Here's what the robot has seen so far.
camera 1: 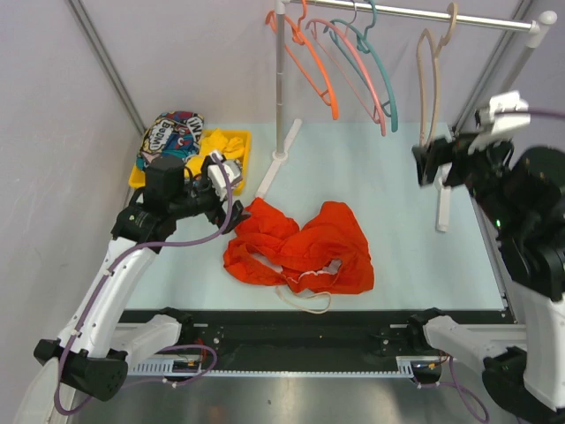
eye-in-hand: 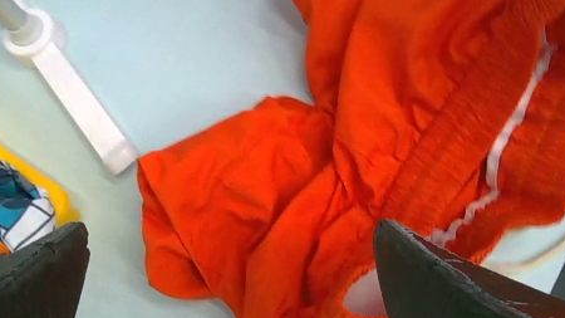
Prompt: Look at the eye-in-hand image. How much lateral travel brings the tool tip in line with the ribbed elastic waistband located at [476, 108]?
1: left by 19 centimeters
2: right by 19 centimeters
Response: 2

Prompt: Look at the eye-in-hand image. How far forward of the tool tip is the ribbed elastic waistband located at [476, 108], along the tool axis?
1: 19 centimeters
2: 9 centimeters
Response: 1

